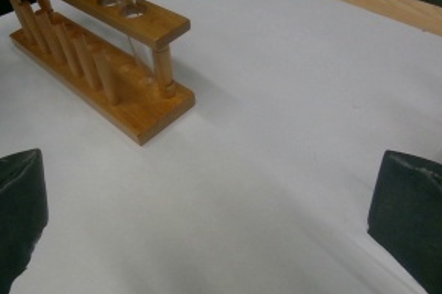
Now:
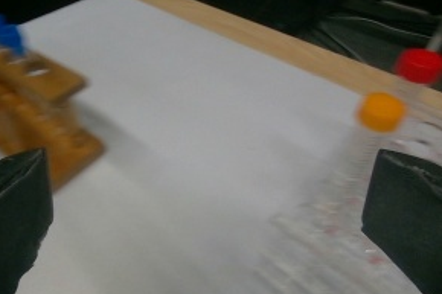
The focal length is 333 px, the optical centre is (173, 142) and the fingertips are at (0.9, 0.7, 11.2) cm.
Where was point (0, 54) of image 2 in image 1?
out of view
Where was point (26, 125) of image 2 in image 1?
[115, 73]
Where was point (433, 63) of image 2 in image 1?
out of view
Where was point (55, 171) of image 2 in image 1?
[144, 121]
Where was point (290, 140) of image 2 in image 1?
[398, 100]
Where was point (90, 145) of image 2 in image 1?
[182, 95]
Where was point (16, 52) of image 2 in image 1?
out of view
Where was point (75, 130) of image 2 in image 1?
[169, 78]
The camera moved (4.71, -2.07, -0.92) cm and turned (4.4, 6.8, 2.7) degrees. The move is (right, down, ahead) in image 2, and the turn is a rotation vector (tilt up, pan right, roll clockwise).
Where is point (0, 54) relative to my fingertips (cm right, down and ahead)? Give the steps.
In image 1: out of view, so can't triangulate
Depth ~ 28.6 cm
Right of the camera ~ -15.0 cm
Down from the camera ~ -7.7 cm
From the fingertips = (right, down, depth) - fingertips = (-15.0, -7.7, 28.6) - (0.9, 0.7, 11.2) = (-15.9, -8.4, 17.4) cm
Between the fingers? no
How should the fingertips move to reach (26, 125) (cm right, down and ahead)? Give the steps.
In image 1: (115, 73)
Lens distortion: small
Without the rotation = (115, 73) rotated by (-4.4, -6.8, -2.7) degrees = (72, 102)
Parallax in x = 72 - 26 = 46 px
Pixels from centre = 72 - 173 = -101 px
Depth = (focal length * move right - pixels from centre * move ahead) / parallax = (333 * 4.71 - (-101) * (-0.92)) / 46 = (1568.43 - 92.92) / 46 = 1475.51 / 46 = 32.1 cm
Right of the camera = (x - centre x) * depth / focal length = (26 - 173) * 32.1 / 333 = -14.2 cm
Down from the camera = (y - centre y) * depth / focal length = (125 - 142) * 32.1 / 333 = -1.6 cm
From the fingertips = (right, down, depth) - fingertips = (-14.2, -1.6, 32.1) - (0.9, 0.7, 11.2) = (-15.1, -2.3, 20.9) cm
Between the fingers? no
